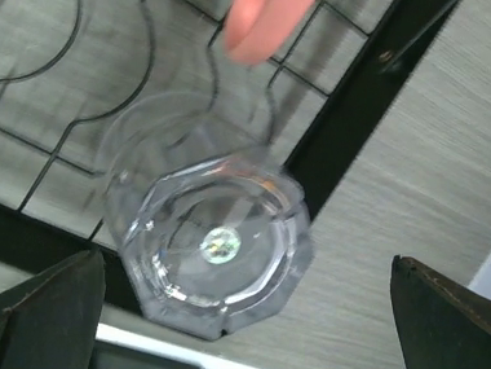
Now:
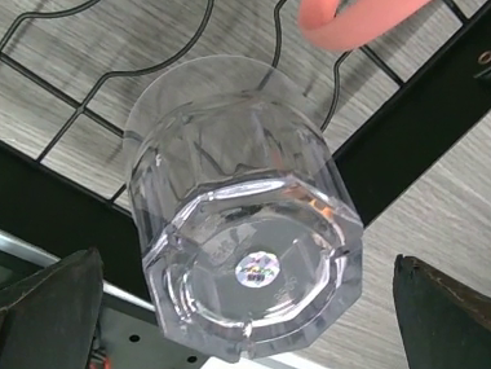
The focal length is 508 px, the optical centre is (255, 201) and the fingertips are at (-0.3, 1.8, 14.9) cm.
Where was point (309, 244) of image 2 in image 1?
[259, 215]
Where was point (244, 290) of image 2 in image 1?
[212, 267]
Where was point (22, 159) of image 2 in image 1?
[5, 211]
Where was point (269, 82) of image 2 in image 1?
[212, 109]
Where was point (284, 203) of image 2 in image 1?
[230, 180]
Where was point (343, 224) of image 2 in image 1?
[284, 192]
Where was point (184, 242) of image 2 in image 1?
[151, 224]
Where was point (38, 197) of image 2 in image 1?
[23, 240]
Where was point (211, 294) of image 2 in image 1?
[184, 276]
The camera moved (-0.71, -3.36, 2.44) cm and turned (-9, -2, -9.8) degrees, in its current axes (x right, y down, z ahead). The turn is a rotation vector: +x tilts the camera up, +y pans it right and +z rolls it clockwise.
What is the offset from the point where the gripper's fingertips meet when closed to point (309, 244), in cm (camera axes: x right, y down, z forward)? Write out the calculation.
Match in image 1: (259, 215)
Lens distortion: small
Without the rotation = (259, 215) rotated by (9, 2, 9.8) degrees = (281, 137)
Shift in y = 137 − 244 = -107 px
Pixels from centre = 137 − 201 = -64 px
Depth = (focal length × move down − pixels from centre × move ahead) / shift = (508 × (-3.36) − (-64) × 2.44) / (-107) = (-1706.88 − (-156.16)) / (-107) = -1550.72 / (-107) = 14.5 cm
Right of the camera = (x − centre x) × depth / focal length = (309 − 255) × 14.5 / 508 = 1.5 cm
Down from the camera = (y − centre y) × depth / focal length = (244 − 201) × 14.5 / 508 = 1.2 cm
Offset = (right, down, depth) − fingertips = (1.5, 1.2, 14.5) − (-0.3, 1.8, 14.9) = (1.8, -0.6, -0.4) cm
If I closed now, would that point be between the fingertips? yes
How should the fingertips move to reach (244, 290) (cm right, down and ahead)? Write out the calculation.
Match in image 1: (212, 267)
Lens distortion: small
Without the rotation = (212, 267) rotated by (9, 2, 9.8) degrees = (226, 180)
Shift in y = 180 − 290 = -110 px
Pixels from centre = 180 − 201 = -21 px
Depth = (focal length × move down − pixels from centre × move ahead) / shift = (508 × (-3.36) − (-21) × 2.44) / (-110) = (-1706.88 − (-51.24)) / (-110) = -1655.64 / (-110) = 15.1 cm
Right of the camera = (x − centre x) × depth / focal length = (244 − 255) × 15.1 / 508 = -0.3 cm
Down from the camera = (y − centre y) × depth / focal length = (290 − 201) × 15.1 / 508 = 2.6 cm
Offset = (right, down, depth) − fingertips = (-0.3, 2.6, 15.1) − (-0.3, 1.8, 14.9) = (0.0, 0.8, 0.2) cm
If I closed now, would that point be between the fingertips? yes
